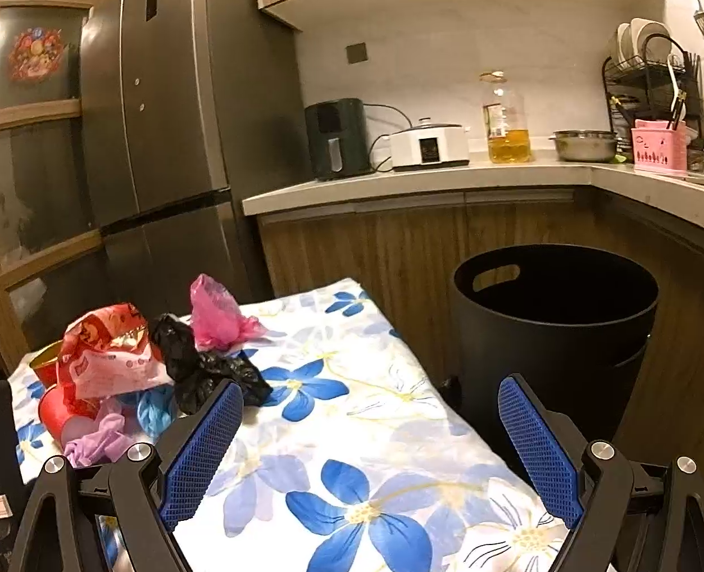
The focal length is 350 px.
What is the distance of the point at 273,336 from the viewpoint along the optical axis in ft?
1.492

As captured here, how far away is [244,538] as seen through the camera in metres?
0.169

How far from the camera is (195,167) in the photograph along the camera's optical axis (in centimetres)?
85.7

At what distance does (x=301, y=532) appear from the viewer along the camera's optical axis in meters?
0.172

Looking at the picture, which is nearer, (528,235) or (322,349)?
(322,349)

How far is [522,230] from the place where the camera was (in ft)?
2.603

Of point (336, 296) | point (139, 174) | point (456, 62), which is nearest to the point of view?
point (336, 296)

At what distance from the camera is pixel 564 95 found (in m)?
1.025

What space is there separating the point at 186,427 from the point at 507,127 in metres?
1.205

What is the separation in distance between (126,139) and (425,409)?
3.950 feet

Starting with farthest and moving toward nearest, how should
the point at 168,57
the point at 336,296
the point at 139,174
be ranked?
1. the point at 139,174
2. the point at 168,57
3. the point at 336,296

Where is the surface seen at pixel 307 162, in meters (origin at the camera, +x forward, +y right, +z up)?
(1.390, -0.196, 0.526)

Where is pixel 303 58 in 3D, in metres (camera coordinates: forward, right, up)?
(1.286, -0.231, 1.025)

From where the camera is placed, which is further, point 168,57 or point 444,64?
point 444,64

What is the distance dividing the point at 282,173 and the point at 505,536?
4.113 ft

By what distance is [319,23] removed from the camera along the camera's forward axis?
3.902 feet

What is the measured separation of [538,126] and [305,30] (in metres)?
1.097

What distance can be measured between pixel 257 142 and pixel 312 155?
22.4cm

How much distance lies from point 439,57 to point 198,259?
1.187 meters

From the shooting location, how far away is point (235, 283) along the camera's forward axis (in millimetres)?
961

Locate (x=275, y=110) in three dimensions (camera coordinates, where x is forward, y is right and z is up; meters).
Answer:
(1.150, -0.297, 0.658)

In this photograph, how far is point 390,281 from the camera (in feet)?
3.142

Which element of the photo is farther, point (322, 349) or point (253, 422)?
point (322, 349)
